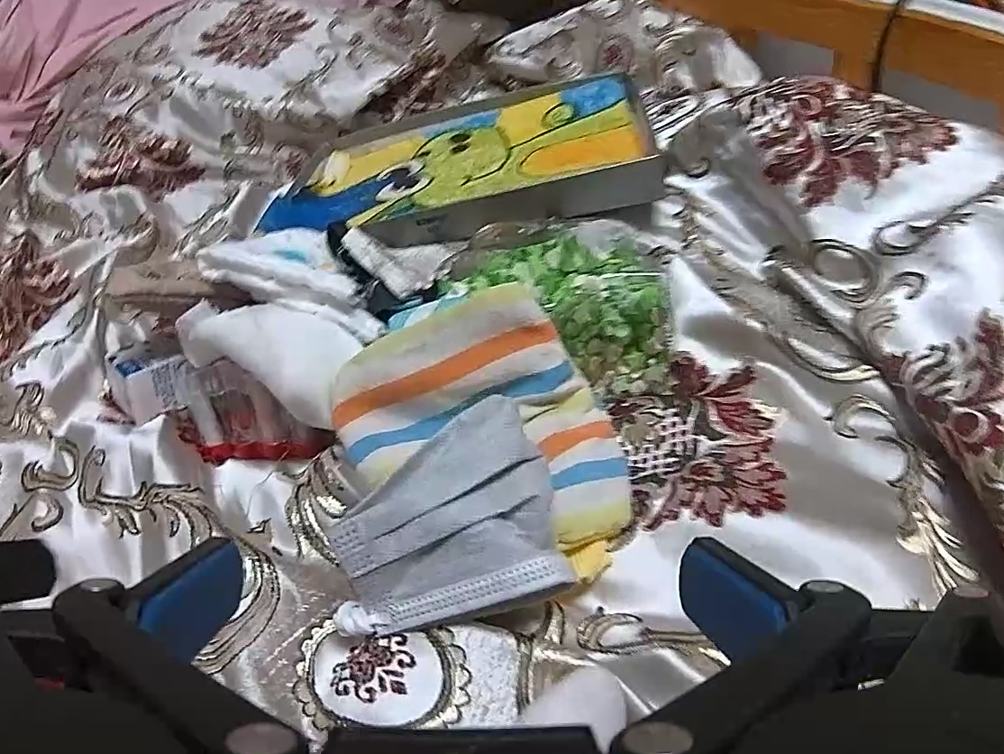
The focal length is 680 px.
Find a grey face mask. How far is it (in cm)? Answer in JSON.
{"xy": [456, 539], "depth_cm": 28.3}
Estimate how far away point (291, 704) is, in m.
0.251
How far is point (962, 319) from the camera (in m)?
0.292
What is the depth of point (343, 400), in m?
0.355
